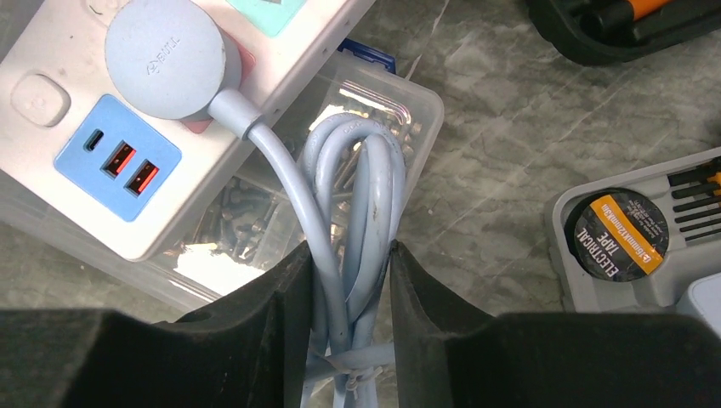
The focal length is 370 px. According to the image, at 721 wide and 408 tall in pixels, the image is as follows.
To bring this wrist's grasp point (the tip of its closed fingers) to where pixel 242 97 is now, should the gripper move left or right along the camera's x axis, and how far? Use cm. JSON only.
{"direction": "left", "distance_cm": 3.4}

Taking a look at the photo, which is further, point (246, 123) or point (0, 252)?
point (0, 252)

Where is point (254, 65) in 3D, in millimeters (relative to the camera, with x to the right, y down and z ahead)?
(-38, -47, 125)

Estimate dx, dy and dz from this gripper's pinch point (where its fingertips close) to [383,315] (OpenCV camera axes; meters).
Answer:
(0.015, 0.044, 0.053)

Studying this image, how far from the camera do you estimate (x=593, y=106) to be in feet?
0.618

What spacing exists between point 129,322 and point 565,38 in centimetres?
19.2

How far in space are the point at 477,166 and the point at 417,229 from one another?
0.046 meters

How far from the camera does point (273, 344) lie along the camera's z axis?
8.0 centimetres

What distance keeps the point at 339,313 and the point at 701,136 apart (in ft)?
0.656

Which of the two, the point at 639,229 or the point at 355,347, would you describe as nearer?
the point at 355,347

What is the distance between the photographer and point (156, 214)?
133 mm

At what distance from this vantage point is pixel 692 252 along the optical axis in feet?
0.557

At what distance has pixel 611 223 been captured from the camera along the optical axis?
6.80 inches

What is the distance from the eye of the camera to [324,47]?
0.431ft

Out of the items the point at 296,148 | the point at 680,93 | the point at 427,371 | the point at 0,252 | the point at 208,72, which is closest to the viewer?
the point at 427,371

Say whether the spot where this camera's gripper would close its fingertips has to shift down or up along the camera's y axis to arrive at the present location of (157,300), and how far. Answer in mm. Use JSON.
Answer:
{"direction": "down", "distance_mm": 38}

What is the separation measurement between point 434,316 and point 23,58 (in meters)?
0.156

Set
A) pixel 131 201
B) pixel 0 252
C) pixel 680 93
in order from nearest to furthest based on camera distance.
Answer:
1. pixel 131 201
2. pixel 680 93
3. pixel 0 252

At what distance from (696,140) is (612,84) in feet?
0.164

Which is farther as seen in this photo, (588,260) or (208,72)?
(588,260)

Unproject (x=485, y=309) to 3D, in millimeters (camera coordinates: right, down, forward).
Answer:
(63, 57, 196)

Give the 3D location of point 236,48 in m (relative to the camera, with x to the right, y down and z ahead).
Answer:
(-0.043, -0.050, 0.120)

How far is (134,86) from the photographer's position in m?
0.111

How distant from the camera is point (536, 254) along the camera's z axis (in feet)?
0.633

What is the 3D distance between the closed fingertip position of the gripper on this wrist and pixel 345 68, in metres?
0.075

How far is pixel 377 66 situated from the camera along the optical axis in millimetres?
156

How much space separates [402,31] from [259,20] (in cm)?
9.7
